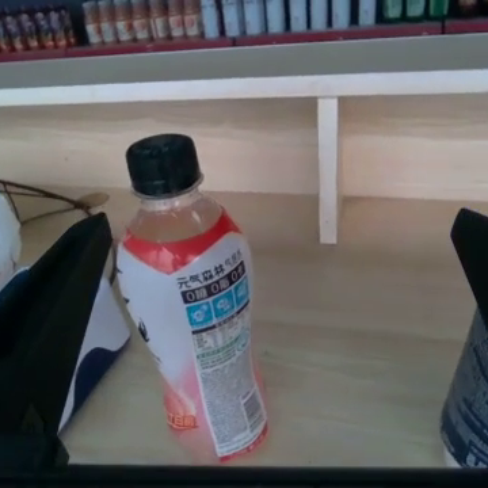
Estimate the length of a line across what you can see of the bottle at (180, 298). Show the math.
True span: about 5.5 cm
Endpoints: (127, 304), (250, 291)
Span in the image = sqrt((250 - 127)^2 + (304 - 291)^2) = 124 px
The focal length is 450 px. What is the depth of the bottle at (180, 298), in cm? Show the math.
Distance from the camera = focal length * true span / span in the image = 450 * 5.5 / 124 = 20.0 cm
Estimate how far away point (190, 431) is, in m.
0.250
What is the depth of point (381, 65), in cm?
35.6
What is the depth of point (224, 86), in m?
0.376
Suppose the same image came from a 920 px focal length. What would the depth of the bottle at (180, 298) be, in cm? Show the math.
Distance from the camera = focal length * true span / span in the image = 920 * 5.5 / 124 = 40.8 cm
